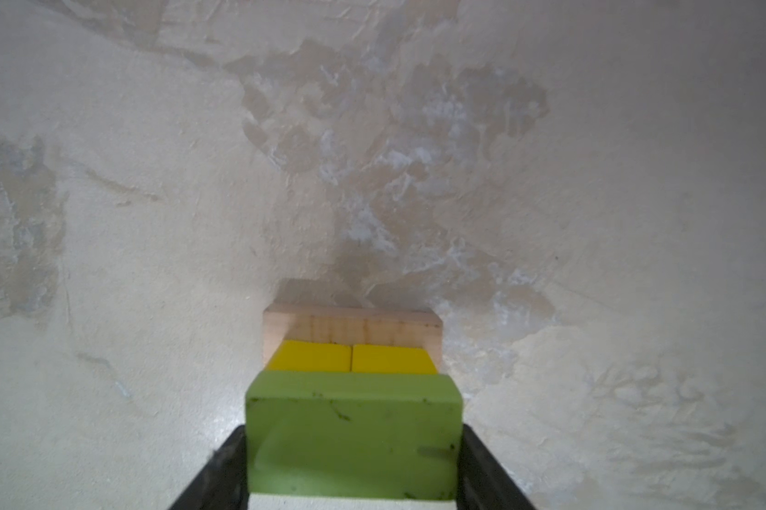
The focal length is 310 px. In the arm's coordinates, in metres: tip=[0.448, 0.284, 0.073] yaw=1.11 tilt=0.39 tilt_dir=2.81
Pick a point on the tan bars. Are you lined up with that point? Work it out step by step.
Tan bars: at (352, 325)
Spot straight below the gripper: (347, 448)
Gap right in the picture ≈ 0.001 m
Gap up in the picture ≈ 0.026 m
Picture right, in the arm's axes = (cos(yaw), sin(yaw)) = (cos(1.11), sin(1.11)) = (0.445, 0.896)
Picture up, in the arm's axes = (-sin(yaw), cos(yaw)) = (-0.896, 0.445)
Move = gap right × picture right + gap up × picture up = 0.001 × (0.445, 0.896) + 0.026 × (-0.896, 0.445) = (-0.023, 0.012) m
New position = tip + move = (0.448, 0.284) + (-0.023, 0.012) = (0.425, 0.296) m
Length of the move = √((-0.023)² + 0.012²) = 0.026 m
Lined up (within 0.02 m)? 0.026 ≥ 0.02, so no
